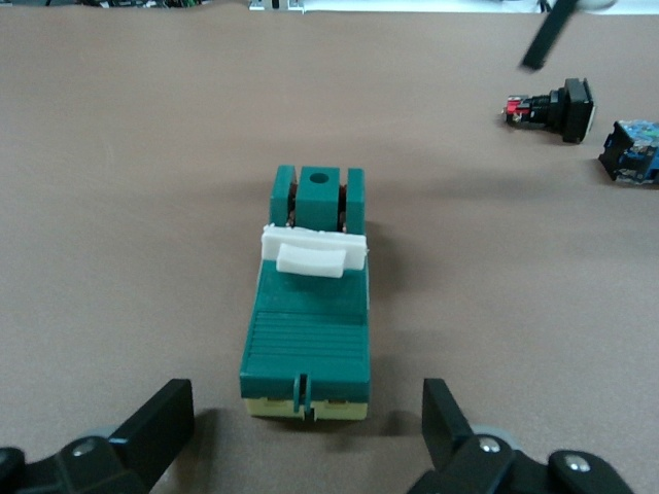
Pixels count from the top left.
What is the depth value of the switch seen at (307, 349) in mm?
approx. 137 mm
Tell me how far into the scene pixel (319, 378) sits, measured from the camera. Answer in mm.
approx. 129 mm
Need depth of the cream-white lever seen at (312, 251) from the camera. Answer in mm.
approx. 141 mm
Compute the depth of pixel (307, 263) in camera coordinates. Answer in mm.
approx. 135 mm
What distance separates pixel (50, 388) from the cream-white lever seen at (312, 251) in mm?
approx. 118 mm
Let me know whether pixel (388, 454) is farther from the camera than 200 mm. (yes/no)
no
